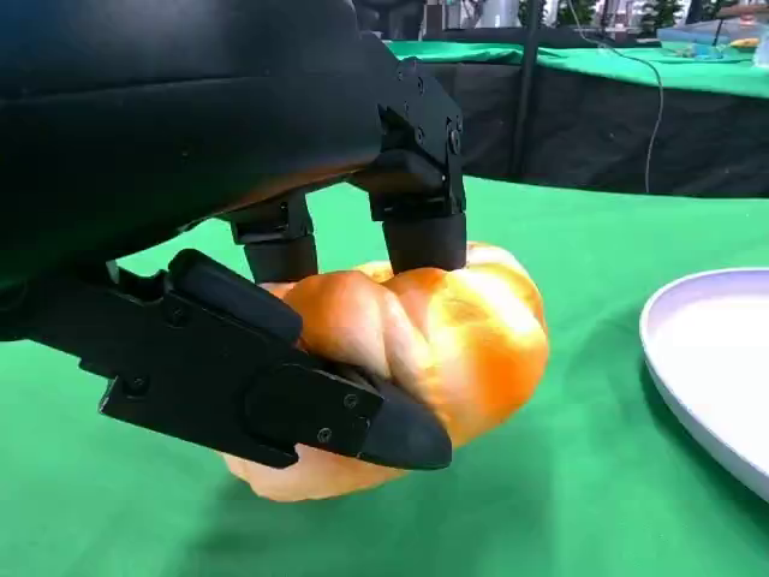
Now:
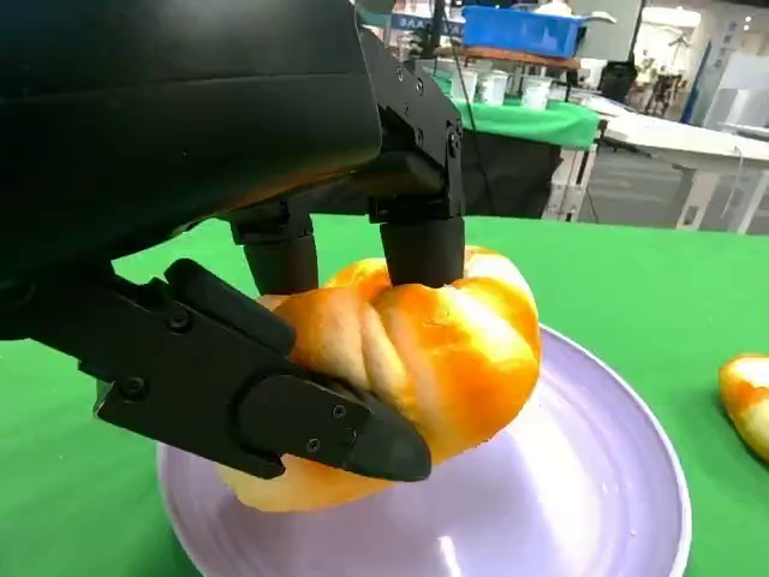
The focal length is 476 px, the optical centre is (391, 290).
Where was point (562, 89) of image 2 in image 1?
out of view
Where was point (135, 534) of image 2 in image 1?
[636, 447]
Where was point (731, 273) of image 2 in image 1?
out of view
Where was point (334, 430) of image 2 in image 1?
on the gripper
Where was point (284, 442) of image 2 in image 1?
on the gripper
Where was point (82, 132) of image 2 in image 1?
on the gripper
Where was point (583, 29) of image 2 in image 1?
out of view
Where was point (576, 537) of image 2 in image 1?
out of view
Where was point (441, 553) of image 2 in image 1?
out of view
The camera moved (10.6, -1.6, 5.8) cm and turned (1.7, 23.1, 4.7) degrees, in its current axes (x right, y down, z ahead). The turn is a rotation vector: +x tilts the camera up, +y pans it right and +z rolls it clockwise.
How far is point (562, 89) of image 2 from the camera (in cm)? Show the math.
Match in image 1: out of view, so can't triangulate
Depth by eye ≈ 106.4 cm
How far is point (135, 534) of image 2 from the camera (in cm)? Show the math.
Match in image 1: (636, 447)
Lens distortion: small
Corrected for the turn = (636, 447) rotated by (-1.7, -23.1, -4.7) degrees = (438, 433)
Shift in x = 438 - 135 = 303 px
Pixels from centre = 438 - 391 = 47 px
Depth = (focal length × move right - pixels from centre × move ahead) / shift = (476 × 10.6 - 47 × 5.8) / 303 = (5045.6 - 272.6) / 303 = 4773 / 303 = 15.8 cm
